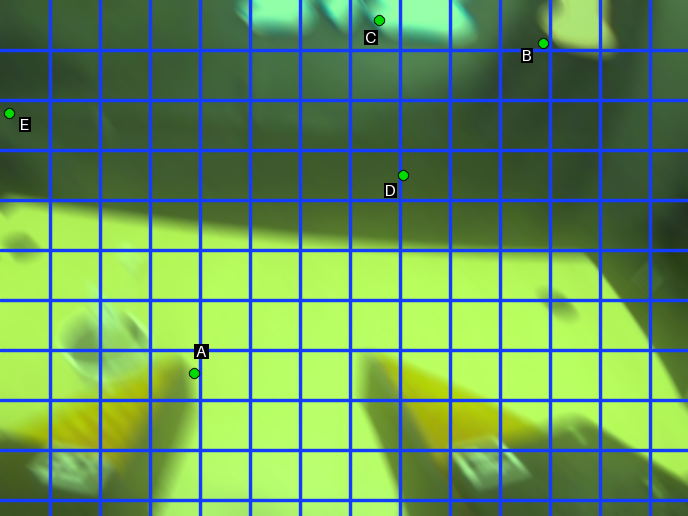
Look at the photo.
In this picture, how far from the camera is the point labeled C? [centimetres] Roughly 49.0 cm
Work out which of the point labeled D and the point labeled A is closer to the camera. The point labeled A
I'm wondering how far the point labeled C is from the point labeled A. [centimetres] Roughly 57.9 cm
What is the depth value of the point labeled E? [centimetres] Roughly 59.7 cm
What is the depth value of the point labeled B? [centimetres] Roughly 47.6 cm
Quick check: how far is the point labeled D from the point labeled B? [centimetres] Roughly 34.0 cm
